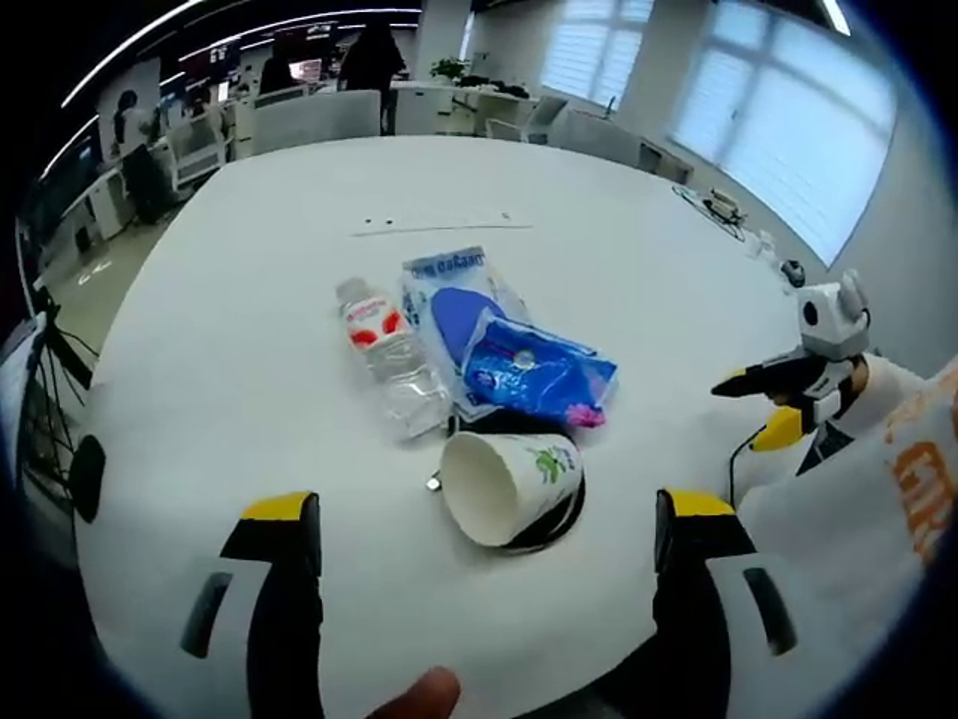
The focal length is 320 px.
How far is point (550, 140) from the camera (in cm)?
223.8
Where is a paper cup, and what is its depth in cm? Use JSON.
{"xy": [503, 480], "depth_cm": 16.4}
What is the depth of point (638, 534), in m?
0.225
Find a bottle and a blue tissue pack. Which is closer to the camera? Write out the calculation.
Bottle: at (413, 396), depth ~ 23.5 cm
Blue tissue pack: at (527, 370), depth ~ 27.3 cm
Depths: 23.5 < 27.3
Closer to the camera: bottle
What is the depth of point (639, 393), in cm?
32.4
